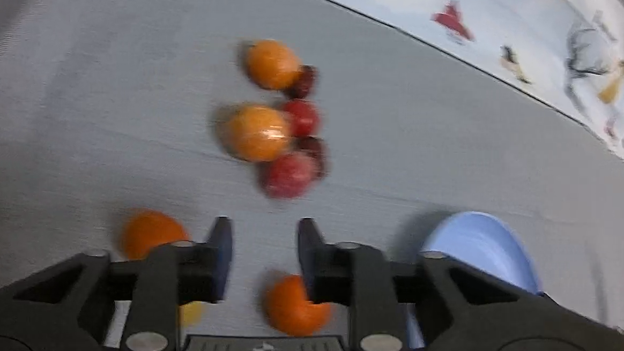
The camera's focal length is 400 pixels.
How far into the scene is the blue plate seen at x=473, y=238, counting from the camera? -> Around 0.325 m
In the real world, how wide is the orange fruit seen at x=273, y=66? -> Around 0.042 m
